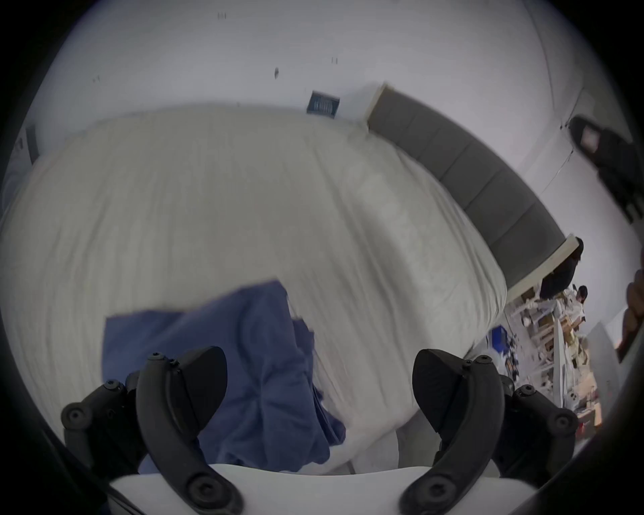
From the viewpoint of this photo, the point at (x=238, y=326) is 184 millimetres away.
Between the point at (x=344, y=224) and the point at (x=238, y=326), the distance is 248 millimetres.
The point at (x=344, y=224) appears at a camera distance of 346 millimetres.
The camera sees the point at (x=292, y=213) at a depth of 314 millimetres.
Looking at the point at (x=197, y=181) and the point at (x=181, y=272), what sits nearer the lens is the point at (x=181, y=272).
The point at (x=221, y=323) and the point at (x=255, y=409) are 97 millimetres apart.
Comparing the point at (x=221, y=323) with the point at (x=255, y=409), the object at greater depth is the point at (x=221, y=323).
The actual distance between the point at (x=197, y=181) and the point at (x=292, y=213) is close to 189 millimetres.
